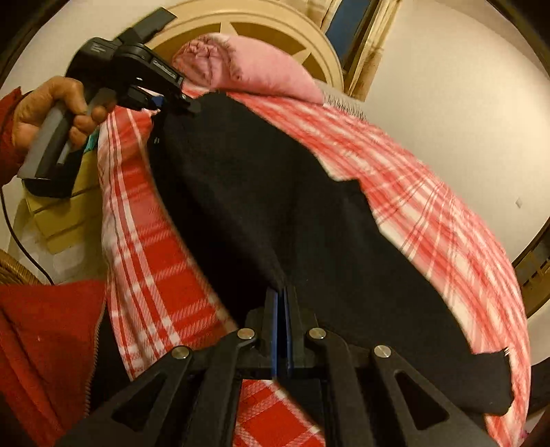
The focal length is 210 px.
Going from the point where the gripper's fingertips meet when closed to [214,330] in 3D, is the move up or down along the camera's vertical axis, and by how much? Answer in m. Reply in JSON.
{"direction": "down", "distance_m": 0.030}

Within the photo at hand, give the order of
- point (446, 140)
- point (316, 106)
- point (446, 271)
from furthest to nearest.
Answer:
1. point (446, 140)
2. point (316, 106)
3. point (446, 271)

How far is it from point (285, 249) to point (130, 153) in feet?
0.92

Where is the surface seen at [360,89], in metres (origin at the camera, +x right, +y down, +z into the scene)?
(0.747, -1.327, 1.458)

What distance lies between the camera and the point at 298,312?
0.299ft

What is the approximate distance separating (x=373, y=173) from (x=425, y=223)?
16.7 cm

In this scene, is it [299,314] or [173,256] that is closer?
[299,314]

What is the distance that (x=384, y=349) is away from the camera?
0.06 metres

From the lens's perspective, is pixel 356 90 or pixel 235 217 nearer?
pixel 235 217

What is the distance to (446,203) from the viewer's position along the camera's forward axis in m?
0.61

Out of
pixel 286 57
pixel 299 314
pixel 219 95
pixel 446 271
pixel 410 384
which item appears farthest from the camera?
pixel 286 57

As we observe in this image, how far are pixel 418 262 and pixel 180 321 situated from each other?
314 mm

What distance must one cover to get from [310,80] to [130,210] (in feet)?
3.04

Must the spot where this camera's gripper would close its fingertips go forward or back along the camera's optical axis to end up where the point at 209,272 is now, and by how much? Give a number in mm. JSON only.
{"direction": "forward", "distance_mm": 29}

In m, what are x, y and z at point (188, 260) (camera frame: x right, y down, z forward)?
(-0.074, 0.020, 0.166)

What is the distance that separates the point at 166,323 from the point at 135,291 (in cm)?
3.7

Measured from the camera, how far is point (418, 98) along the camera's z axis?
133.6cm

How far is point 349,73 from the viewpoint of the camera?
1368 millimetres

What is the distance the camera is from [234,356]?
65 mm

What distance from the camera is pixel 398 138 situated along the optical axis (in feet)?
5.38

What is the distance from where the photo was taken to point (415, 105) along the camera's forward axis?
1388mm

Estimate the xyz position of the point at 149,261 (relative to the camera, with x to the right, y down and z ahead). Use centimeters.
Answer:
(-10.7, 2.1, 15.4)

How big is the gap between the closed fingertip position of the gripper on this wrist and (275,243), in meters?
0.05

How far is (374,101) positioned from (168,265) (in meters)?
2.18

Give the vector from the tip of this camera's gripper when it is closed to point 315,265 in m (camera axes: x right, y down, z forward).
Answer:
(0.030, -0.013, 0.040)

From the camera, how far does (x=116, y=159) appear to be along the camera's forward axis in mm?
242

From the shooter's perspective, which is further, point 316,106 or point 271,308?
point 316,106
